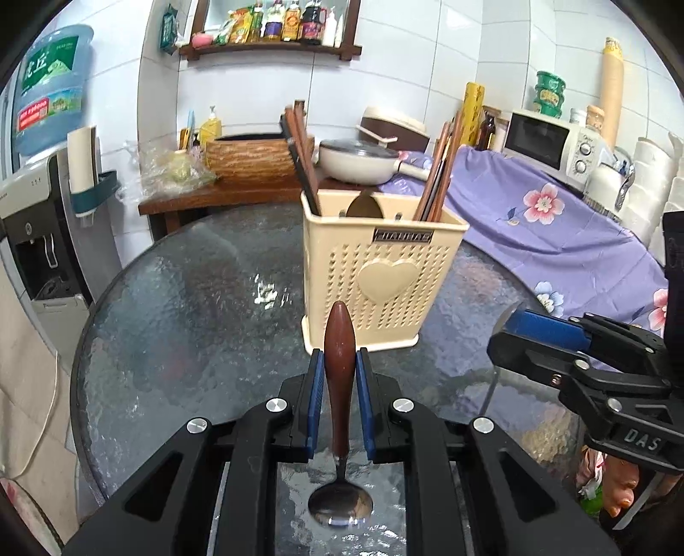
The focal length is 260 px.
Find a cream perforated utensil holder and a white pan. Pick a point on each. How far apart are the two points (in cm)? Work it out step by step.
Cream perforated utensil holder: pixel (376, 274), depth: about 21.9 cm
White pan: pixel (355, 161), depth: about 74.8 cm
Offset across the image: about 38.2 cm
Depth offset = 74.8 - 21.9 = 52.9 cm
Total distance = sqrt(offset across the image^2 + depth offset^2) = sqrt(38.2^2 + 52.9^2) = 65.3 cm
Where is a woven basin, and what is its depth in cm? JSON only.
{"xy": [252, 156], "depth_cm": 66.7}
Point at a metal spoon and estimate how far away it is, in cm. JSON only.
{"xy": [340, 347], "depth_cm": 11.4}
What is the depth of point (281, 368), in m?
0.259
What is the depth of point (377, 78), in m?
0.930
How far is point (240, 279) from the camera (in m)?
0.372
